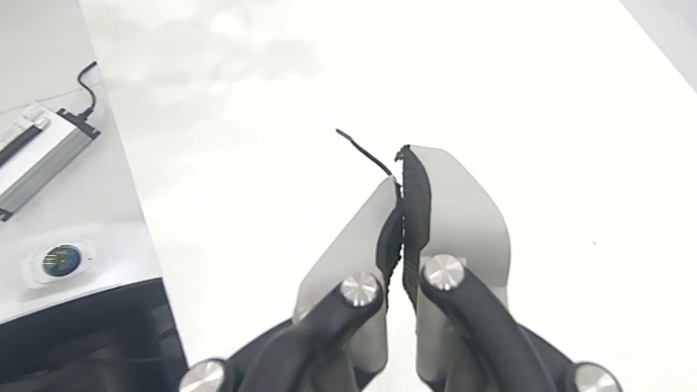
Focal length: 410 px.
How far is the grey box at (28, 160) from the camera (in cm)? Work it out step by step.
Real span ≈ 15.6 cm
Edges: (2, 131), (48, 182)
Span in the image = √((48 − 2)² + (182 − 131)²) = 69 px
Distance from the camera = focal length × real span / span in the image = 410 × 15.6 / 69 = 92.7 cm
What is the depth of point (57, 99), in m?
1.115
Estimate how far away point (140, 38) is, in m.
0.403
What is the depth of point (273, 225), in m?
0.352
